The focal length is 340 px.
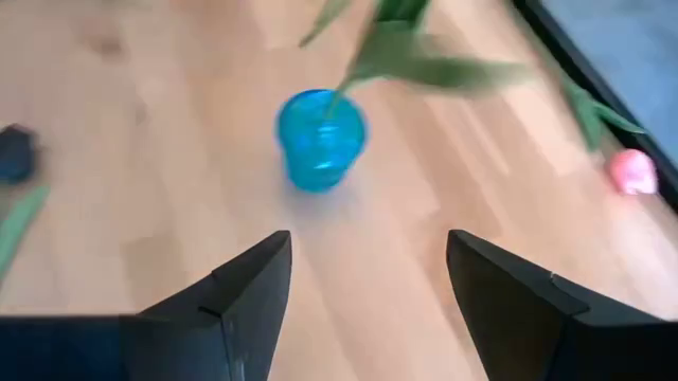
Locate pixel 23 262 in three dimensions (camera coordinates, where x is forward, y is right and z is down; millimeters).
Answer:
(276, -254, 59)

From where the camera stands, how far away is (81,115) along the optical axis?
13.02 inches

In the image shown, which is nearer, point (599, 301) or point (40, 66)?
point (599, 301)

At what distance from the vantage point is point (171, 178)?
0.32 m

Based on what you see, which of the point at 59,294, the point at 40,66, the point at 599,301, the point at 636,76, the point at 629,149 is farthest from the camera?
the point at 636,76

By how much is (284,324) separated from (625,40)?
2286mm

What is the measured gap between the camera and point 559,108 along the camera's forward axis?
1.323 ft

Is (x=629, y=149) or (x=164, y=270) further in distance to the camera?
(x=629, y=149)

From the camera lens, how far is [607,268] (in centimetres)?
33.5

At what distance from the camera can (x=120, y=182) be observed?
12.23 inches

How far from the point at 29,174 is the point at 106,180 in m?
0.06

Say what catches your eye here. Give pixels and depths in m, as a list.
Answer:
- blue vase [320, 138]: 0.249 m

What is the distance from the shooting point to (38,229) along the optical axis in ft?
0.94

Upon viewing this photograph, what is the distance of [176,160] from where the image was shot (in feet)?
1.06

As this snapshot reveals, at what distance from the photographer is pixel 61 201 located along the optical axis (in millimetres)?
298

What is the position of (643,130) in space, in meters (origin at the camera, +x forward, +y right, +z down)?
(0.382, 0.342, -0.066)

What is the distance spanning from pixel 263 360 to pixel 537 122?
16.30 inches

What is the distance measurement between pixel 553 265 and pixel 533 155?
119 millimetres
